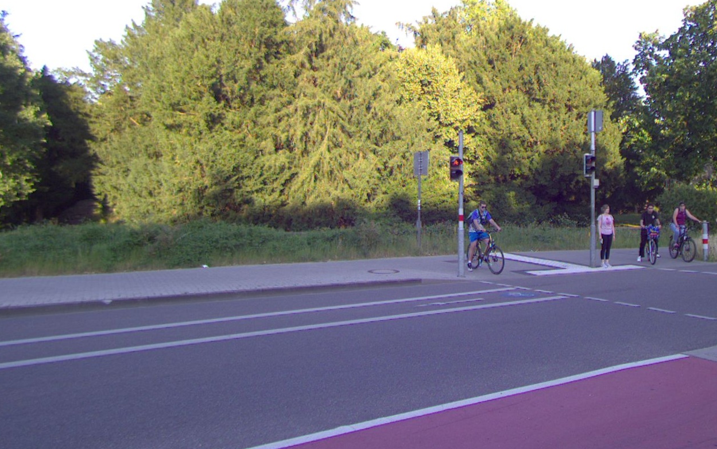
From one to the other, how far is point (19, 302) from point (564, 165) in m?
32.1

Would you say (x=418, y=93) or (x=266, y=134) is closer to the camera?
(x=266, y=134)

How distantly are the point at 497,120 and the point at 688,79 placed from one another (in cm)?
2127

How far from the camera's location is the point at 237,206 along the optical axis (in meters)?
36.2

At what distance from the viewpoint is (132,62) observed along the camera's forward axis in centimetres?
3852

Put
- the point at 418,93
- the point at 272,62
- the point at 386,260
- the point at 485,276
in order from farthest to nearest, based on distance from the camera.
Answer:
1. the point at 418,93
2. the point at 272,62
3. the point at 386,260
4. the point at 485,276

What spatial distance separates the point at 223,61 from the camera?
33.4 m

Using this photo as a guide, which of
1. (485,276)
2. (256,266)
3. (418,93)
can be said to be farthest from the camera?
(418,93)

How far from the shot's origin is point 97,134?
43049mm

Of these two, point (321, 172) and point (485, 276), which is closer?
point (485, 276)

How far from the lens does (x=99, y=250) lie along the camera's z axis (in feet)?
50.0

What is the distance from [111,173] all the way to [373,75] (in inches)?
742

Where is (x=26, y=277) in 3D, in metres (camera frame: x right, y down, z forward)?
(-6.90, 1.05, 13.03)

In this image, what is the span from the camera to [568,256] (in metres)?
16.9

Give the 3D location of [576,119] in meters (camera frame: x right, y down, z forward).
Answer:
(14.41, -6.66, 35.67)

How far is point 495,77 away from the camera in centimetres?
3860

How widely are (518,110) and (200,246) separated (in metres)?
29.2

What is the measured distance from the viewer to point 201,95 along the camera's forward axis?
33.6 metres

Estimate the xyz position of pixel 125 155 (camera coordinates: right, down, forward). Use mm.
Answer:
(-15310, -4490, 39867)

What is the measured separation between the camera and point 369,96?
1377 inches

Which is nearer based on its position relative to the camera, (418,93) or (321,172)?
(321,172)

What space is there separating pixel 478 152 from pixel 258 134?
14800 mm

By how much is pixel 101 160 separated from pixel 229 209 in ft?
50.9
